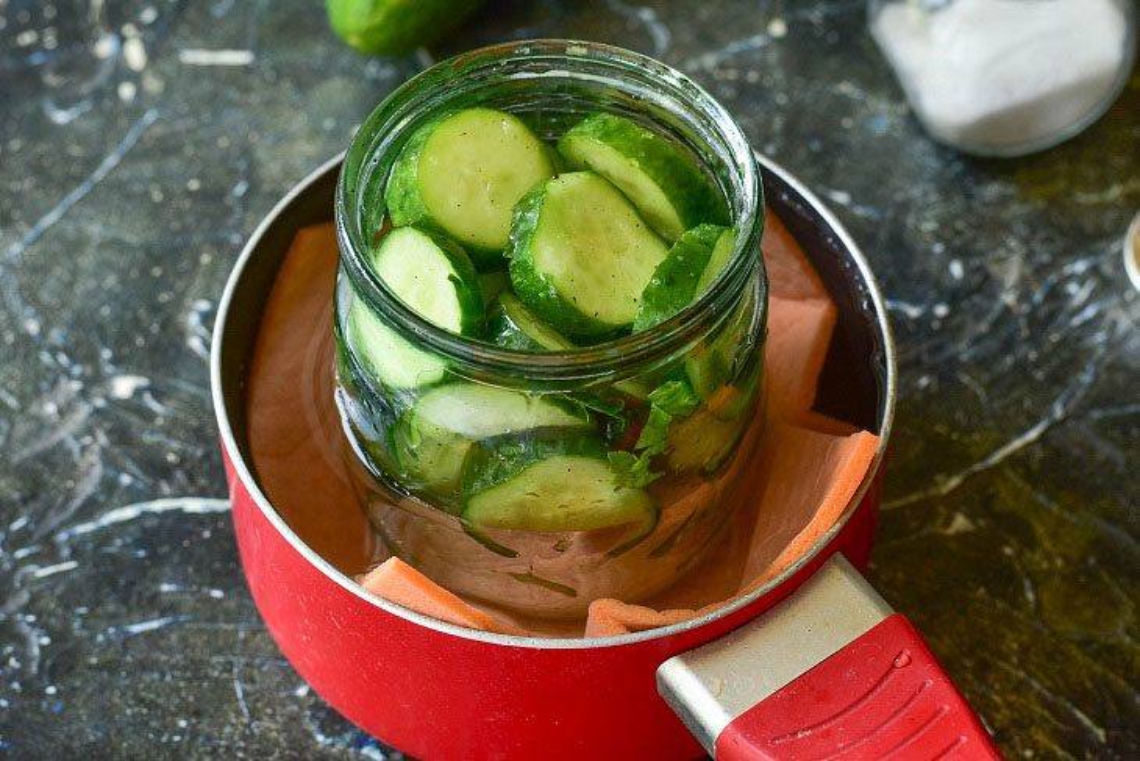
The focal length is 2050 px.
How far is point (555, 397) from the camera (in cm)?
42.7
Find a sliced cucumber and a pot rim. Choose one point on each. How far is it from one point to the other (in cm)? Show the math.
Sliced cucumber: pixel (550, 488), depth ~ 43.7 cm
Pot rim: pixel (533, 639), depth ~ 43.6 cm
Gap in the image plane ~ 3.2 cm
Depth gap = 43.7 - 43.6 = 0.1 cm
Distance = sqrt(gap in the image plane**2 + depth gap**2) = sqrt(3.2**2 + 0.1**2) = 3.2 cm
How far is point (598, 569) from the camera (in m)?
0.46
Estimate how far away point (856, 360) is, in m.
0.50
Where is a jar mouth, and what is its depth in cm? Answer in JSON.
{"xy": [617, 96], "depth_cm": 47.6}
